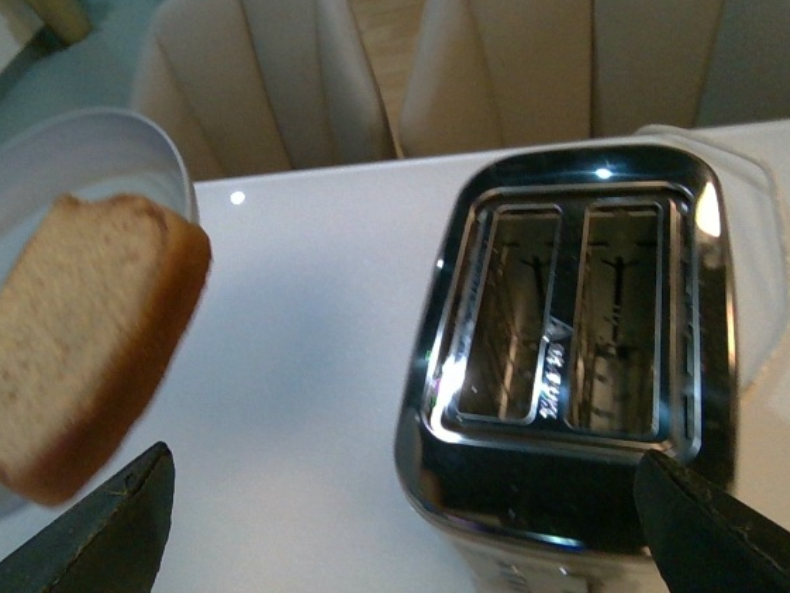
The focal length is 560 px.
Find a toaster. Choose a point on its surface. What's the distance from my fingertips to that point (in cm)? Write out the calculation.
Where the fingertips would meet: pixel (401, 466), depth: about 10.0 cm
Toaster: pixel (575, 348), depth: about 28.0 cm
Ahead = object depth - fingertip depth = 28.0 - 10.0 = 18.0 cm
Right of the fingertips: about 10.1 cm
Down from the fingertips: about -1.8 cm
Straight-line distance = sqrt(ahead^2 + right^2 + down^2) = sqrt(18.0^2 + 10.1^2 + (-1.8)^2) = 20.7 cm
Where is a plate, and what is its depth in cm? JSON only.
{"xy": [93, 154], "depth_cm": 28.9}
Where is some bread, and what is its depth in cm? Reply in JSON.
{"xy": [62, 365], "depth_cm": 17.7}
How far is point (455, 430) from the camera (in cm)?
27.7
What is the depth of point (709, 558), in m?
0.082
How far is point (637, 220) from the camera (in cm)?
32.4
